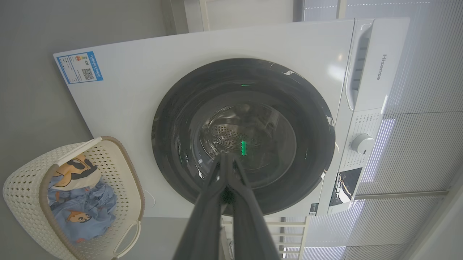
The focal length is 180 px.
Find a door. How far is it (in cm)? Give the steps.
Position in the image: (180, 119)
Edges: (153, 119), (333, 148)
Apparent size = √((333 − 153)² + (148 − 119)²) = 182 px
Real size ≈ 46.3 cm
Depth = focal length × real size / apparent size = 180 × 46.3 / 182 = 45.8 cm
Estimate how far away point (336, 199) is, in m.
0.592
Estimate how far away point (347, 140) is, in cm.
48.4
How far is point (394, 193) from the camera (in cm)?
194.7
